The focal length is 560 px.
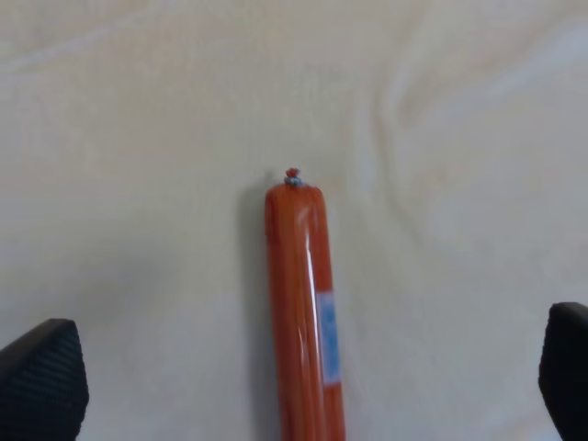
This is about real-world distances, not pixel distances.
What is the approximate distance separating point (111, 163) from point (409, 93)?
0.145m

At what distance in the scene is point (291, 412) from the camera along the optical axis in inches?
9.70

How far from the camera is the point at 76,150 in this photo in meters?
0.261

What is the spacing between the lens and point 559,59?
27.6cm

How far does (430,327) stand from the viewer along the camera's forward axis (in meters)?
0.270

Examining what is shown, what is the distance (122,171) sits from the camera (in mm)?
262

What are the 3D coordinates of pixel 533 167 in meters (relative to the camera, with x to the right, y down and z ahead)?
(0.115, -0.026, 0.274)

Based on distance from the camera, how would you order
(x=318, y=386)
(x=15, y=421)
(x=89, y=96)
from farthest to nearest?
1. (x=89, y=96)
2. (x=318, y=386)
3. (x=15, y=421)

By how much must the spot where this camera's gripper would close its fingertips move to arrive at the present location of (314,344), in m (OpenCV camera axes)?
(0.004, 0.025, 0.122)

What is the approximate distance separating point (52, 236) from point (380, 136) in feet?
0.526

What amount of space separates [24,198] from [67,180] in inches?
0.82

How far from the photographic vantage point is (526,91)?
0.275m

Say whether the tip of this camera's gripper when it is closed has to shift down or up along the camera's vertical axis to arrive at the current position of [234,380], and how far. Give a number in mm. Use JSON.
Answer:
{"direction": "down", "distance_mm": 47}

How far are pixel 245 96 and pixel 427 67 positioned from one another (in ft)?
0.291

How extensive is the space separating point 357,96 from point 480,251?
9.5cm

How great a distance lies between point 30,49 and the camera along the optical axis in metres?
0.261

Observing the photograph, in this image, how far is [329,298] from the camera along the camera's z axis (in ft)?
0.811

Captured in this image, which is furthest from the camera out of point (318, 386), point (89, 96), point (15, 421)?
point (89, 96)

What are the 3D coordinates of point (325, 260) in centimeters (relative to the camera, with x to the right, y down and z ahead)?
(1.3, 1.7, 24.7)

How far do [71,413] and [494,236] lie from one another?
21.5 centimetres

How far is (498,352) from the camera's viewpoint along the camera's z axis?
0.272 meters

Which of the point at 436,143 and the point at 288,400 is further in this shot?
the point at 436,143

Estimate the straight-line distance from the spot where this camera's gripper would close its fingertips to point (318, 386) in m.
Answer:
0.129

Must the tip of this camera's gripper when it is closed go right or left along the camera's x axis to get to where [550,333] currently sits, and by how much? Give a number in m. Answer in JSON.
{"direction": "right", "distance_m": 0.049}

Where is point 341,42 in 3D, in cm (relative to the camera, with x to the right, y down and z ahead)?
(2.1, -8.6, 27.0)

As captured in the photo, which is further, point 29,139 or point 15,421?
point 29,139
